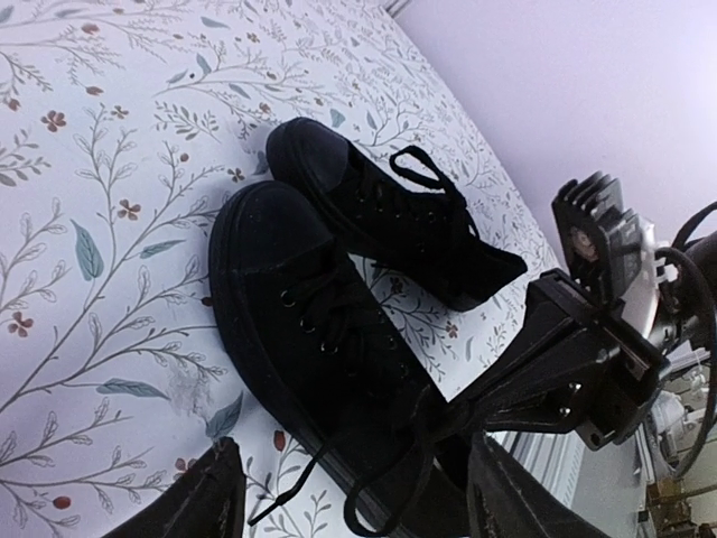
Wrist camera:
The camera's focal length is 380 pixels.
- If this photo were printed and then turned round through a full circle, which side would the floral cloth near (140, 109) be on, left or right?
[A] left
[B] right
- [A]
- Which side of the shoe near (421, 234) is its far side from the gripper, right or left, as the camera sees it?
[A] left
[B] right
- [B]
